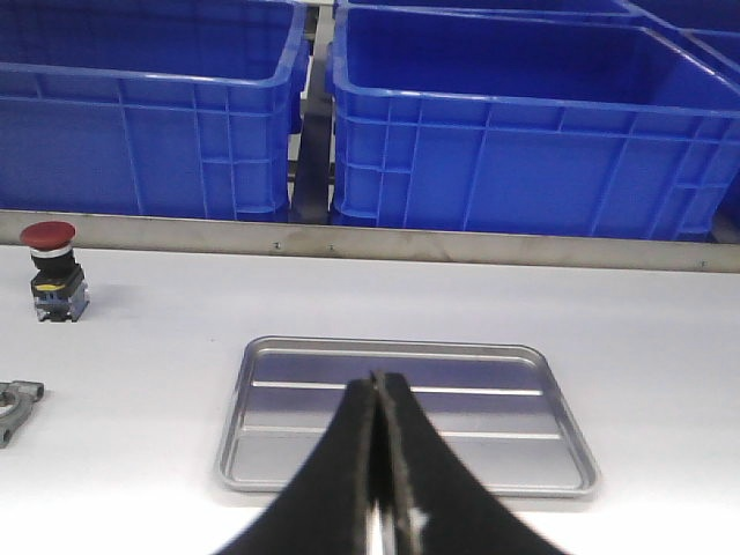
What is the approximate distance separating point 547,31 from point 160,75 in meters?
0.536

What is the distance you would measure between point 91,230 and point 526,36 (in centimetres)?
60.6

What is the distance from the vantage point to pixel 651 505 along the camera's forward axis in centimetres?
35.4

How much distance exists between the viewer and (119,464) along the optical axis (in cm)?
35.2

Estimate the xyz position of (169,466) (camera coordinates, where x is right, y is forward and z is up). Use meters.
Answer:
(-0.121, 0.353, -0.124)

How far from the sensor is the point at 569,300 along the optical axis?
557mm

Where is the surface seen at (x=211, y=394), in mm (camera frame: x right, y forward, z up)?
(-112, 410, -94)

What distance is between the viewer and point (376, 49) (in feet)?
2.595

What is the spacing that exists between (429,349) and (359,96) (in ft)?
0.766

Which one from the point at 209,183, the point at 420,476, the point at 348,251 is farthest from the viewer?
the point at 348,251

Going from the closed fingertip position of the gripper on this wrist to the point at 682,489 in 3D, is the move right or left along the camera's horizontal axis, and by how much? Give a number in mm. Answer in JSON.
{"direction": "right", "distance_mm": 199}

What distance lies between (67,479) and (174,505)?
0.223ft

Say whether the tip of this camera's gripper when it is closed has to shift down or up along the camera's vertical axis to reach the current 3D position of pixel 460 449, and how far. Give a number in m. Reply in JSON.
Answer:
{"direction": "down", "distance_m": 0.091}

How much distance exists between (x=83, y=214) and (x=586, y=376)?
0.492 meters

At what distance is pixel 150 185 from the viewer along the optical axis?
22.21 inches

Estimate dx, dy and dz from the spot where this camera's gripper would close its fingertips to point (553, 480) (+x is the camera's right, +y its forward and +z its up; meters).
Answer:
(0.115, 0.246, -0.105)

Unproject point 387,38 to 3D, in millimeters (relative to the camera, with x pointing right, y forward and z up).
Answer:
(29, 784, 309)

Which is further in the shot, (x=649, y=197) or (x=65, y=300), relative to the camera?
(x=649, y=197)

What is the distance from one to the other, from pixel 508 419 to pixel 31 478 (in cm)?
30.6

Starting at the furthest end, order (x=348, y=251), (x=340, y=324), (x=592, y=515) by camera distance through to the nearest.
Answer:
1. (x=348, y=251)
2. (x=340, y=324)
3. (x=592, y=515)

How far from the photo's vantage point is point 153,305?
1.642ft

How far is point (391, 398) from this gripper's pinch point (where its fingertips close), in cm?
1.7

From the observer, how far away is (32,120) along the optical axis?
51.9cm

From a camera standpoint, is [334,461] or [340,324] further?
[340,324]

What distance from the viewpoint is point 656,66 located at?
73.7 centimetres

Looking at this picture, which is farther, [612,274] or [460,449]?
[612,274]

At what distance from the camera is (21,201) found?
1.873 ft
